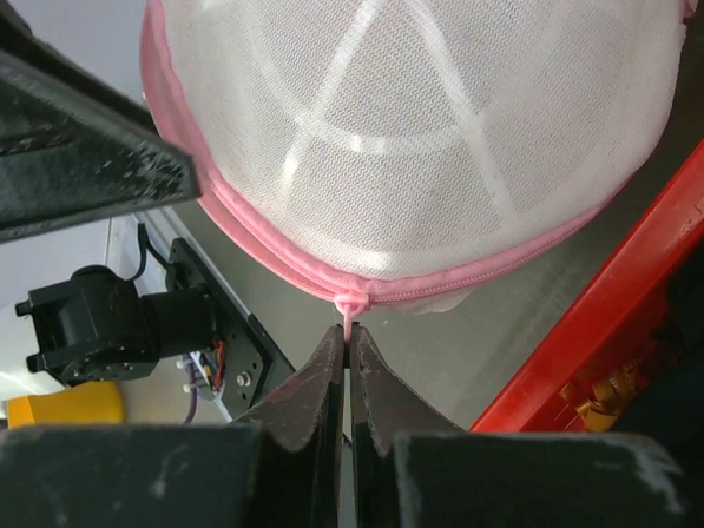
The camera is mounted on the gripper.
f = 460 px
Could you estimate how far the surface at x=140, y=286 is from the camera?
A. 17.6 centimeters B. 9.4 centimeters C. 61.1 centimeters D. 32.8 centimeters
C
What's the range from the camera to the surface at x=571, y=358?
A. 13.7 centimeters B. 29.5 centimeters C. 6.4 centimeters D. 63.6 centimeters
A
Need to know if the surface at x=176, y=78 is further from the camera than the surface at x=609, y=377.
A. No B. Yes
A
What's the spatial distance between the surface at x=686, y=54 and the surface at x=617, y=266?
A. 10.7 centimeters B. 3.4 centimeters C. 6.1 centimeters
A
